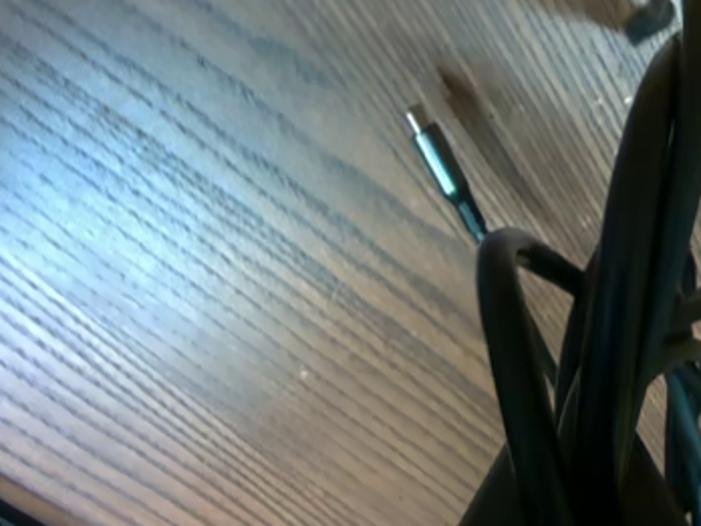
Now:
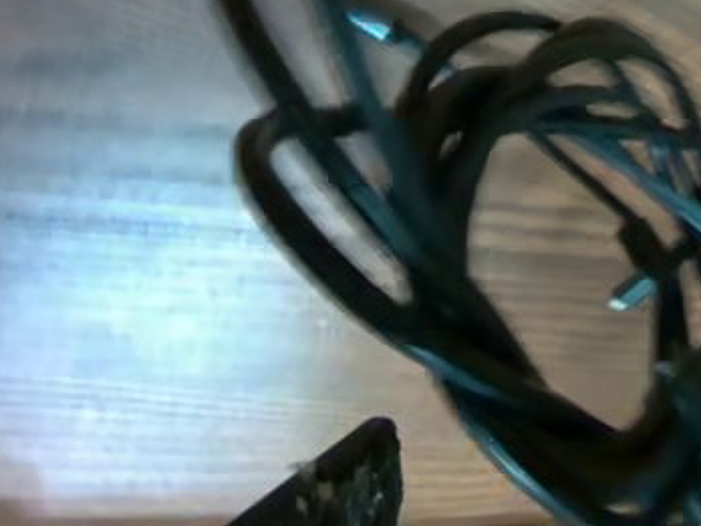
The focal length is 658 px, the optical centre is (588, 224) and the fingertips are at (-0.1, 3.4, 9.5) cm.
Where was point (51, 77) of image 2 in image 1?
[272, 59]
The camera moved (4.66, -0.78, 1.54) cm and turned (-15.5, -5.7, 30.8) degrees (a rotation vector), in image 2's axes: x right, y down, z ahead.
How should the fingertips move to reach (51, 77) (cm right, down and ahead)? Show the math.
Same point in image 1: (272, 59)
Lens distortion: small
With the camera's turn undone = (272, 59) rotated by (15.5, 5.7, -30.8) degrees = (241, 56)
Shift in x = 241 - 51 = 190 px
Pixels from centre = 241 - 588 = -347 px
Depth = (focal length × move right - pixels from centre × move ahead) / shift = (658 × 4.66 - (-347) × 1.54) / 190 = (3066.28 - (-534.38)) / 190 = 3600.66 / 190 = 19.0 cm
Right of the camera ≈ -15.8 cm
Down from the camera ≈ -4.3 cm
From the fingertips = (right, down, depth) - fingertips = (-15.8, -4.3, 19.0) - (-0.1, 3.4, 9.5) = (-15.7, -7.7, 9.5) cm
Between the fingers? no
